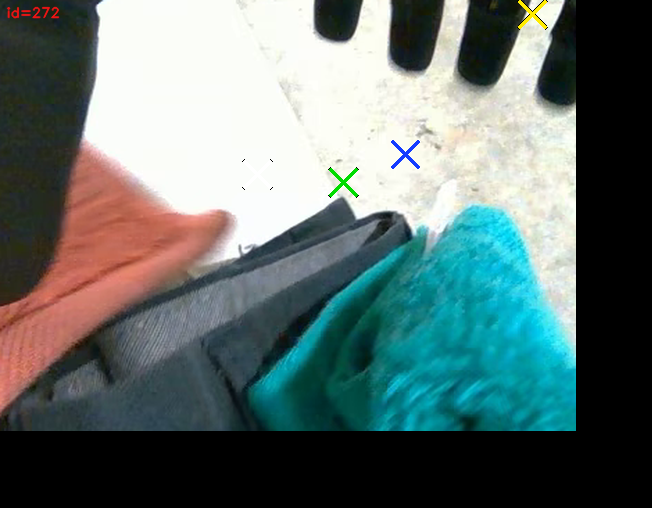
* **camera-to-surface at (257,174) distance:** 397 mm.
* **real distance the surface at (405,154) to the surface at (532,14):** 160 mm.
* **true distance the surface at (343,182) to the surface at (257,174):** 176 mm.
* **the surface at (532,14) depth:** 468 mm.
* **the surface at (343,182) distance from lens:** 554 mm.
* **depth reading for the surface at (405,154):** 529 mm.
